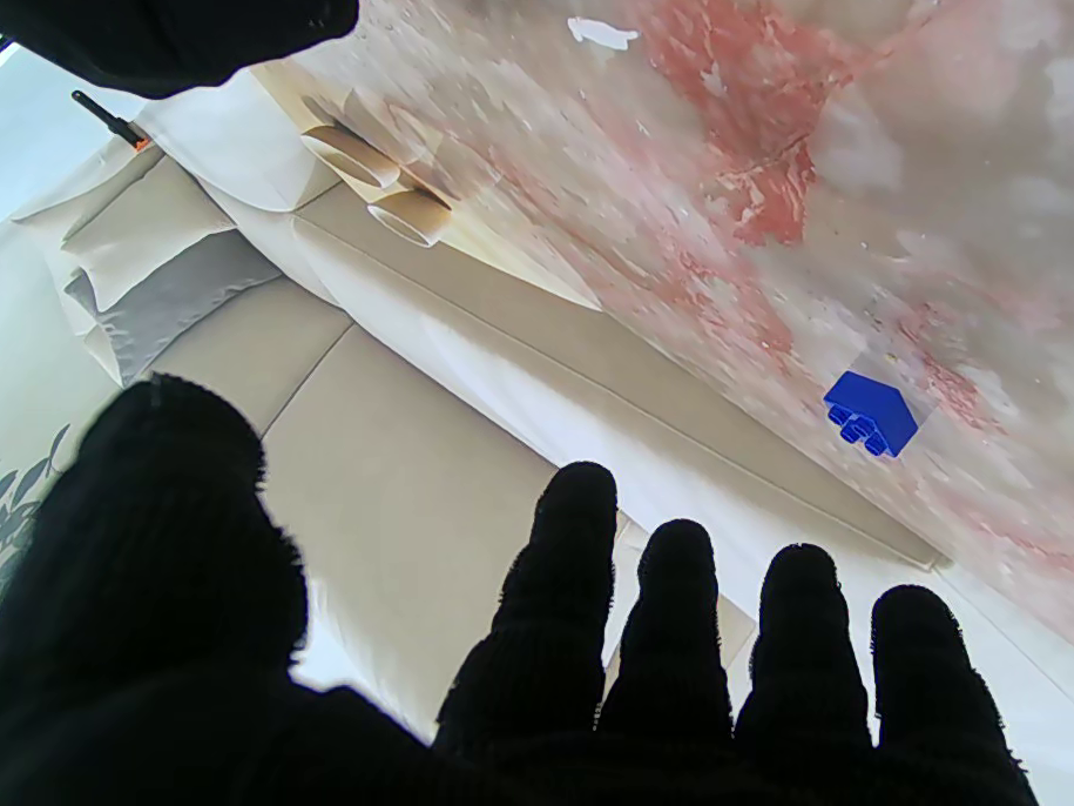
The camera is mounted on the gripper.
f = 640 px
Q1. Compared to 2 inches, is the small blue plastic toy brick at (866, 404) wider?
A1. No

